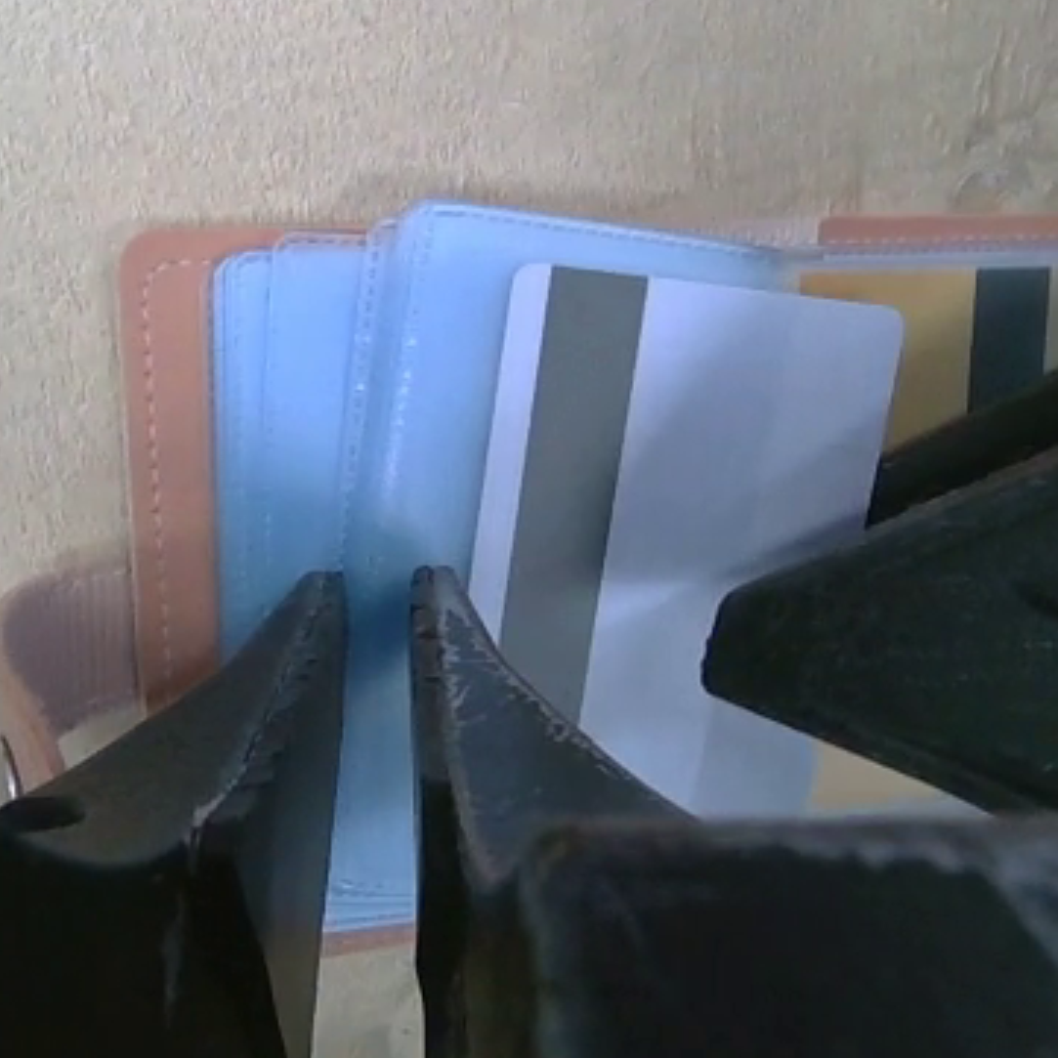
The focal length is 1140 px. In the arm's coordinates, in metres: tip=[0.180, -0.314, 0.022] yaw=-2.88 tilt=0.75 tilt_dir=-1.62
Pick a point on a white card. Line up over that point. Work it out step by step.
White card: at (690, 429)
Where the gripper would land: (368, 584)
Offset right in the image ~ 0.042 m
Offset up in the image ~ 0.021 m
Image right, in the arm's axes = (cos(yaw), sin(yaw)) = (cos(-2.88), sin(-2.88)) = (-0.966, -0.259)
Image up, in the arm's axes = (-sin(yaw), cos(yaw)) = (0.259, -0.966)
Move = offset right * image right + offset up * image up = 0.042 * (-0.966, -0.259) + 0.021 * (0.259, -0.966) = (-0.035, -0.031) m
New position = tip + move = (0.180, -0.314) + (-0.035, -0.031) = (0.145, -0.345) m
Length of the move = sqrt((-0.035)**2 + (-0.031)**2) = 0.047 m
Lined up before moving (within 0.02 m)? 0.047 >= 0.02, so no
